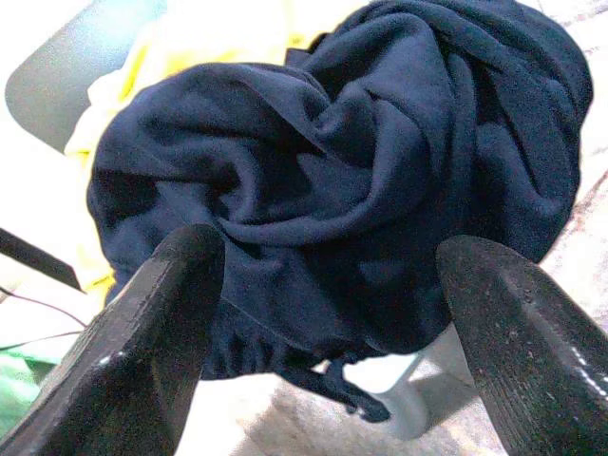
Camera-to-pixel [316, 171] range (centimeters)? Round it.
15

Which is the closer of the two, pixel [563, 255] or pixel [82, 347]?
pixel [82, 347]

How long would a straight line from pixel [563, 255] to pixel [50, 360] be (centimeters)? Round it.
112

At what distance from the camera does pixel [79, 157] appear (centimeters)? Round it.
27

